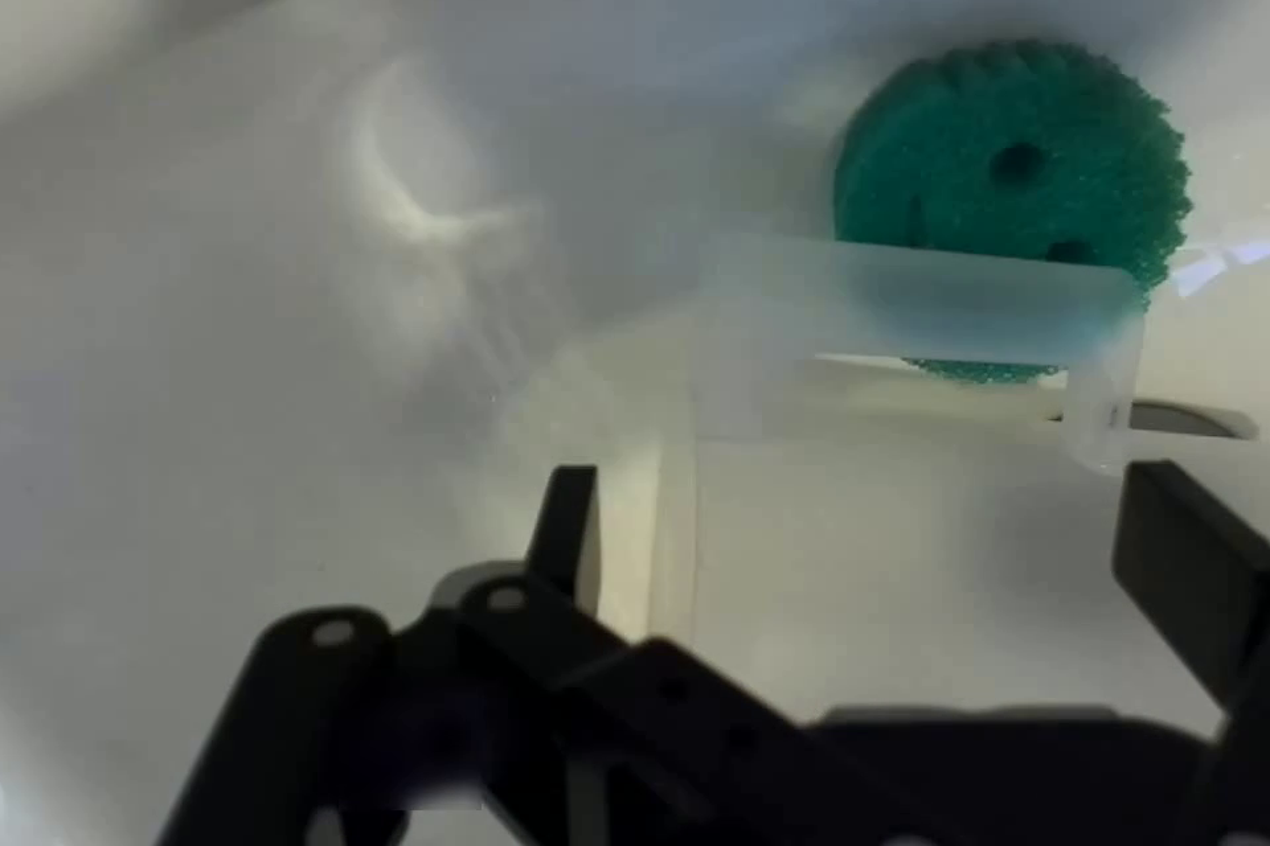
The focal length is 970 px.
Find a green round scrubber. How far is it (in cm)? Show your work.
Pixel: (1010, 160)
Edge pixels: (854, 119), (1184, 192)
Apparent span = √((1184 − 854)² + (192 − 119)²) = 338 px
Physical span ≈ 9.3 cm
Depth = focal length × physical span / apparent span = 970 × 9.3 / 338 = 26.7 cm
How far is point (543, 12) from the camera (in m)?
0.287
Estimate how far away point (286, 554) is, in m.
0.388
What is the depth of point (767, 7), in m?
0.282
